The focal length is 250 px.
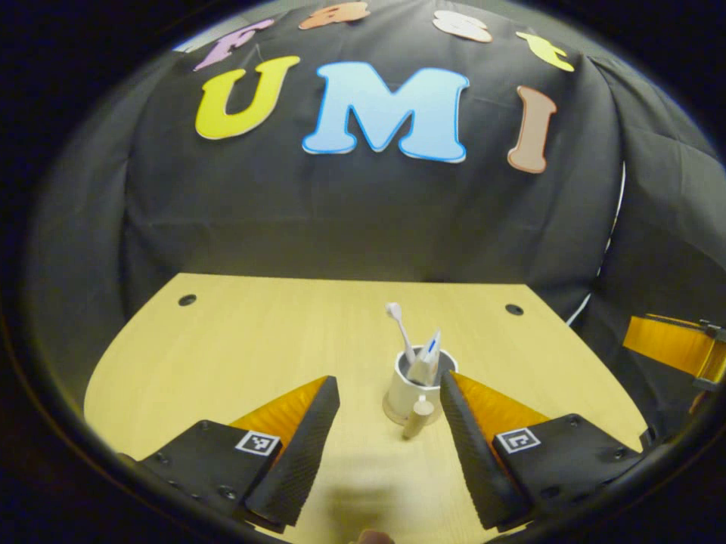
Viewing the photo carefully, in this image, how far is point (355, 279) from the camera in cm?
71.7

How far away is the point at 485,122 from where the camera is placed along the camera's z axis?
1.505 feet

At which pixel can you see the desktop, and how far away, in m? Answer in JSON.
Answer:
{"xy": [246, 340], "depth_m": 0.405}

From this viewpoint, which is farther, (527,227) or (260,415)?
(527,227)

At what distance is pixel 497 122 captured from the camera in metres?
0.443

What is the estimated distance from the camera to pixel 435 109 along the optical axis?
45.9cm

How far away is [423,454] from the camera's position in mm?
209

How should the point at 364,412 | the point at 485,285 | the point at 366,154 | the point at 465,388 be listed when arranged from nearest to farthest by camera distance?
1. the point at 465,388
2. the point at 364,412
3. the point at 366,154
4. the point at 485,285

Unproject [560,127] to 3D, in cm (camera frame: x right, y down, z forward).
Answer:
(54.3, -48.5, 37.6)

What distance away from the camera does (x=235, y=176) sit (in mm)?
569

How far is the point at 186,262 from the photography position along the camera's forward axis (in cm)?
71.6

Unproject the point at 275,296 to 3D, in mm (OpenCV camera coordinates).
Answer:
(-222, 69, 575)

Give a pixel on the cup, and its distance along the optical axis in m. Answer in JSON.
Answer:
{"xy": [407, 392], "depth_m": 0.245}

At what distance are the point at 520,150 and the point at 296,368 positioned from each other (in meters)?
0.783

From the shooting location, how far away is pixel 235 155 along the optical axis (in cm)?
53.8

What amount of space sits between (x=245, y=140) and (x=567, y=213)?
3.313 ft

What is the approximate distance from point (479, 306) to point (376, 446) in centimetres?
46.8

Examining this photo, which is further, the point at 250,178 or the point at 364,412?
the point at 250,178

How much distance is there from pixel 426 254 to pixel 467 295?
17.8 cm

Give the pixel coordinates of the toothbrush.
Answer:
(398, 326)
